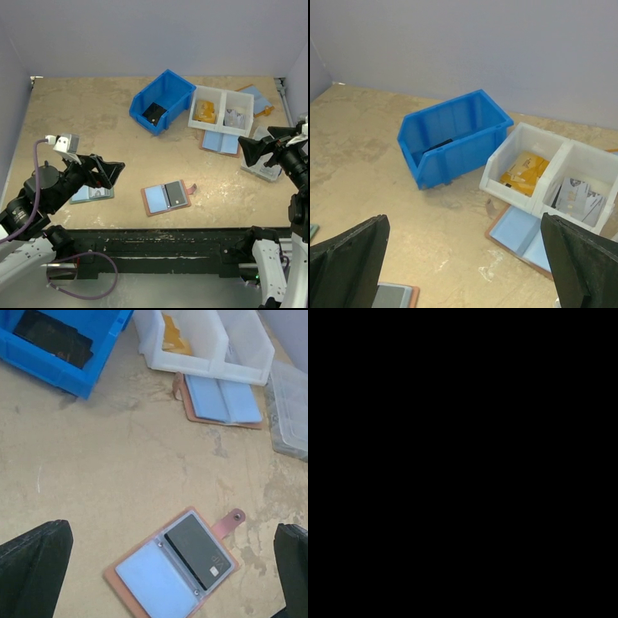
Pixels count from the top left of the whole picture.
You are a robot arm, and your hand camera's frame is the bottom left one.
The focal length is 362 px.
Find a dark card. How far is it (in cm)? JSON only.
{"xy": [197, 547], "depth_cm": 45.9}
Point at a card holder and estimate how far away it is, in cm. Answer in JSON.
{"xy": [147, 581], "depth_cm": 41.5}
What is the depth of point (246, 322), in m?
0.711
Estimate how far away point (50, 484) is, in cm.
42.1
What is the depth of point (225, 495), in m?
0.546
